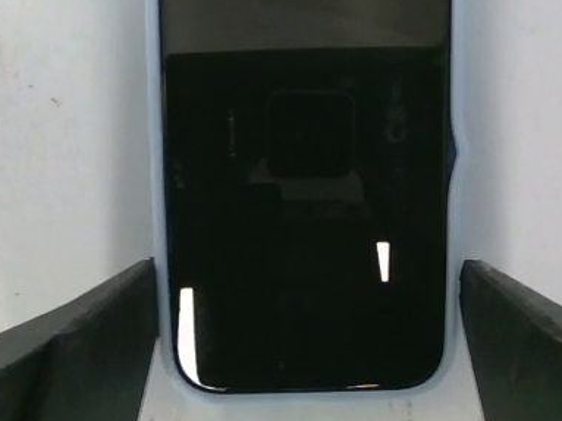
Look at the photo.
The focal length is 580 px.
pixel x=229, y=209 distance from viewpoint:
14 centimetres
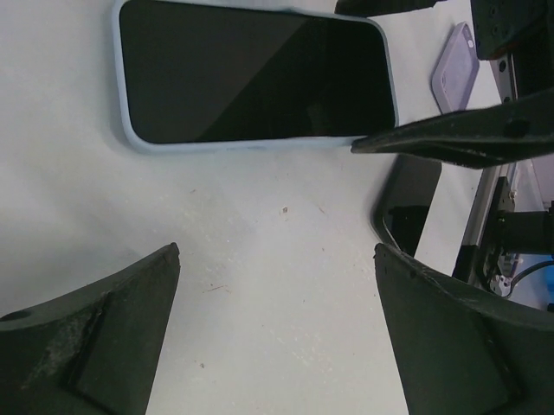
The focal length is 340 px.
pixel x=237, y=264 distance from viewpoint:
20 centimetres
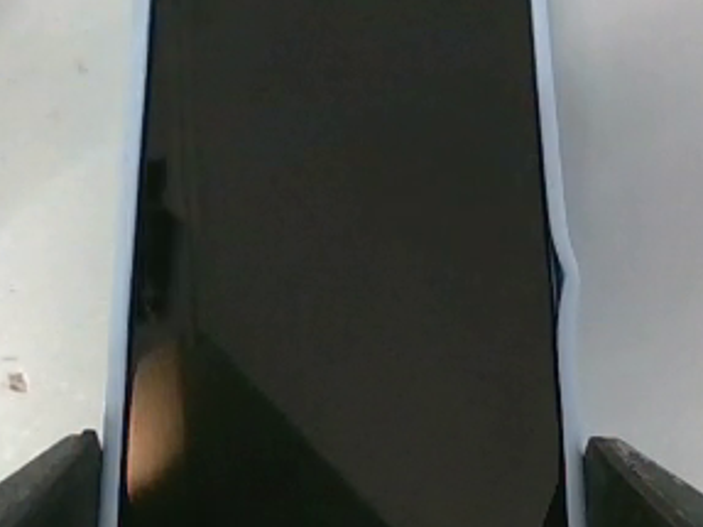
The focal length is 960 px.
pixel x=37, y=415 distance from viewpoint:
20 centimetres
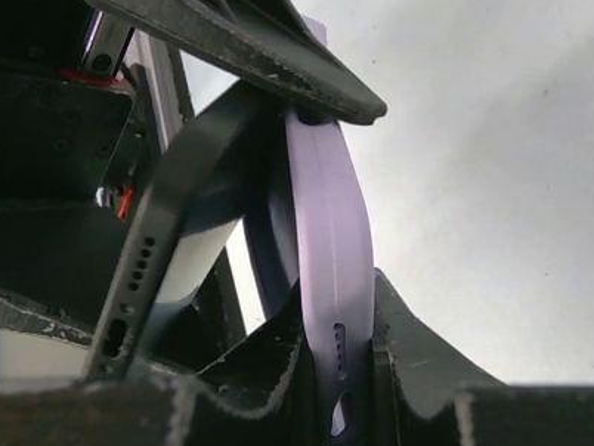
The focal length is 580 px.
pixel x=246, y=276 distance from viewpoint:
38 centimetres
